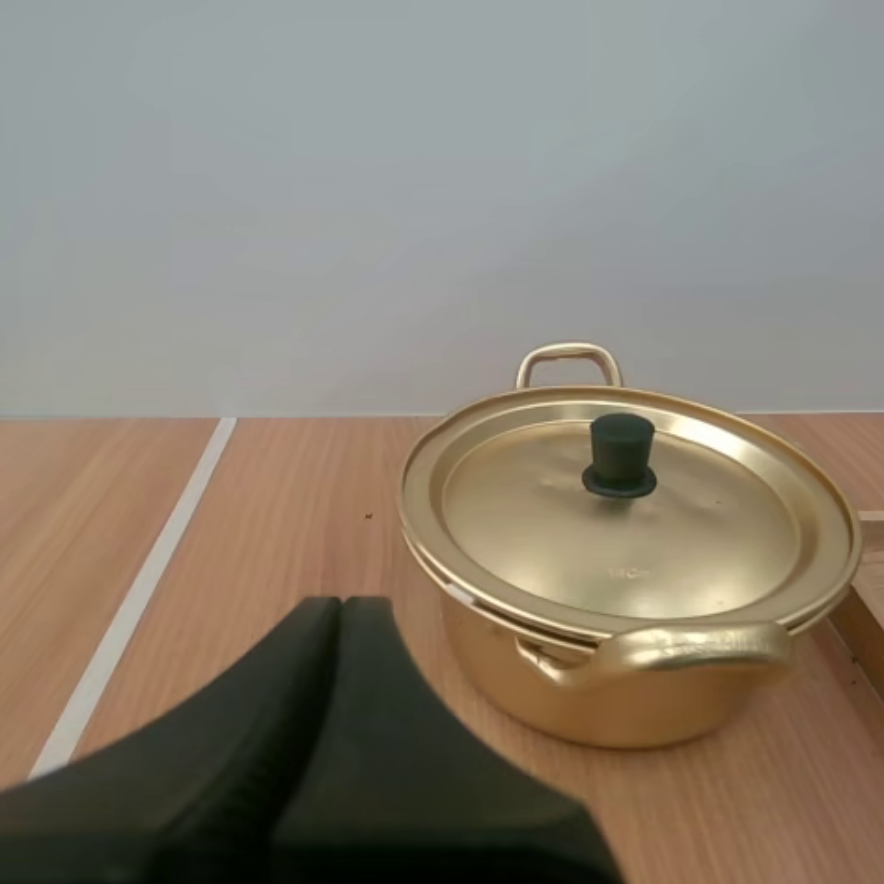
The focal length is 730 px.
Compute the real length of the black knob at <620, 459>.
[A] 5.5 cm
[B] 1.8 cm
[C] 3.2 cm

[C] 3.2 cm

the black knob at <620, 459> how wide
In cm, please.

2.1 cm.

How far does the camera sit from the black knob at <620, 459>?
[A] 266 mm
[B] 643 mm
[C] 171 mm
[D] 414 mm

[A] 266 mm

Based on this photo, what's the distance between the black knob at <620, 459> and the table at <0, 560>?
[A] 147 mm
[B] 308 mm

[B] 308 mm

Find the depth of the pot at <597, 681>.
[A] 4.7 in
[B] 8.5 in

[B] 8.5 in

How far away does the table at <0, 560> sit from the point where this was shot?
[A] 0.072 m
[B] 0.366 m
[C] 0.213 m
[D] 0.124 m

[B] 0.366 m

